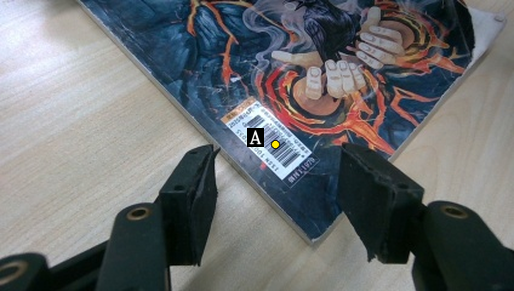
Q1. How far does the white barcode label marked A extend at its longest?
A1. Approximately 0.041 m

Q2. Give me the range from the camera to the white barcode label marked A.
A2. Approximately 0.122 m

